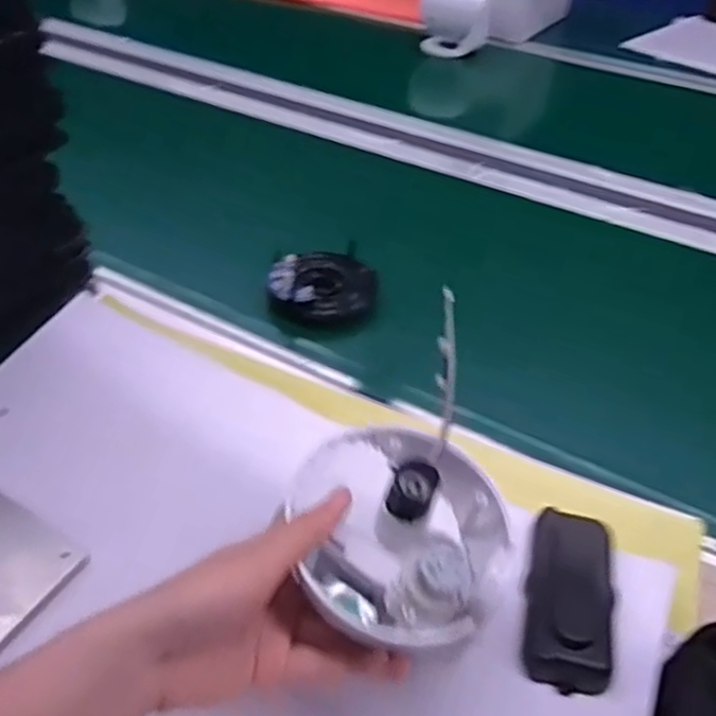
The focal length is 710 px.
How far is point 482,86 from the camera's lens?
1268mm

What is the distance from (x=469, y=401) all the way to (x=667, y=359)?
0.831 feet

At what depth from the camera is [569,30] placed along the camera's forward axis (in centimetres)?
141.5

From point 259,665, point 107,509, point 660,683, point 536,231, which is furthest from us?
point 536,231

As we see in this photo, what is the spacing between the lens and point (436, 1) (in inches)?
46.33

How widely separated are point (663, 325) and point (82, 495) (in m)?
0.69

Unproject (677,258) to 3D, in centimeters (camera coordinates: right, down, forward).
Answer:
(38.1, -12.3, 86.4)

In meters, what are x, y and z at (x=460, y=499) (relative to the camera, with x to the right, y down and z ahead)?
(0.057, 0.077, 0.413)

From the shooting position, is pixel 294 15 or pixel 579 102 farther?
pixel 294 15

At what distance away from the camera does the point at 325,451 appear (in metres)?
0.41

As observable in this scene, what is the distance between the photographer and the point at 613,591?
0.46m

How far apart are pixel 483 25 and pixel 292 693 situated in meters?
1.11

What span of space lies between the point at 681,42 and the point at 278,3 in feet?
2.60

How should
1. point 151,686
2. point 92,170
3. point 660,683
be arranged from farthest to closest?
point 92,170 > point 660,683 > point 151,686

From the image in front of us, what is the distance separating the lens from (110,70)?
569 mm

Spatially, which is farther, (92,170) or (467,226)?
(467,226)

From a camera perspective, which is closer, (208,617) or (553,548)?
(208,617)

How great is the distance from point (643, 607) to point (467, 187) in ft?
1.93

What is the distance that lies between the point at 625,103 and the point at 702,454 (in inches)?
28.38

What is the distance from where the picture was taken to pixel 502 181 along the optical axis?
2.924 ft

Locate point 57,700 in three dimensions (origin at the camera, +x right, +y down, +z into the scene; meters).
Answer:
(-0.128, 0.143, 0.313)

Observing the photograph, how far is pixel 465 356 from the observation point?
983 mm

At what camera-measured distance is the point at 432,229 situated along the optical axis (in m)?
0.93
